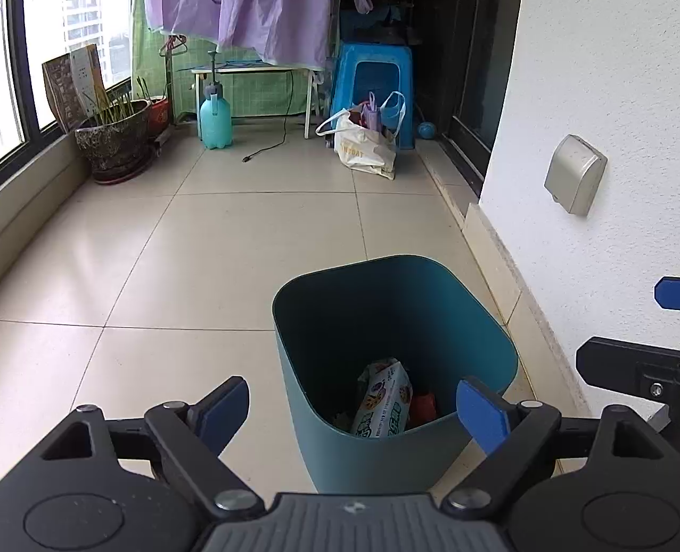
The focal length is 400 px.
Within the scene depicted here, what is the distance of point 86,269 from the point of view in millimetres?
854

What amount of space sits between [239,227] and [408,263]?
25.39 inches

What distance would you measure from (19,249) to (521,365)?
1341 millimetres

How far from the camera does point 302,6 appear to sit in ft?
3.681

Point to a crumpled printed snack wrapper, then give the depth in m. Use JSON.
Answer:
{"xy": [384, 404], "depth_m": 0.458}

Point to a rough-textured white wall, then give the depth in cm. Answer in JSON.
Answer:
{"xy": [650, 93], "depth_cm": 34.8}

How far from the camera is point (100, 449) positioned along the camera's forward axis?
6.7 cm

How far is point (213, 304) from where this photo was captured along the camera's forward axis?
791 mm

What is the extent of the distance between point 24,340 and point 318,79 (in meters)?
1.277

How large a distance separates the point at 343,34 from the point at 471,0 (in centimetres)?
54.3

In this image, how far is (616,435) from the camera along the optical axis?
0.072 m

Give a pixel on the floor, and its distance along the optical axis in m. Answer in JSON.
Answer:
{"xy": [145, 252], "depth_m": 0.914}

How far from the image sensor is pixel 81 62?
116.1cm

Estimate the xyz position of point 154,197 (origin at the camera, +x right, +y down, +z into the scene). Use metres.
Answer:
(-0.583, -0.246, 1.131)

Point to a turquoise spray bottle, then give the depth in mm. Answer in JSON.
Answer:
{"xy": [215, 119], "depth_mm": 1353}

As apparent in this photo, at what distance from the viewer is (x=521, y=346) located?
0.729 meters

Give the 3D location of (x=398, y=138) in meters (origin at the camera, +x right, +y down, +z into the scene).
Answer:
(0.222, -0.534, 1.453)

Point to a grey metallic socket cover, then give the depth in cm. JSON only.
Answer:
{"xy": [576, 181], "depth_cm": 50.9}

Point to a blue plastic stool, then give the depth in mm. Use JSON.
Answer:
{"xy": [374, 77], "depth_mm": 1317}

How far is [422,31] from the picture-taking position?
1.362m

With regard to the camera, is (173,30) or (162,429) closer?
(162,429)

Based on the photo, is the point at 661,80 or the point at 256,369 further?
the point at 256,369

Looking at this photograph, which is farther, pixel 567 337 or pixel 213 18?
pixel 213 18
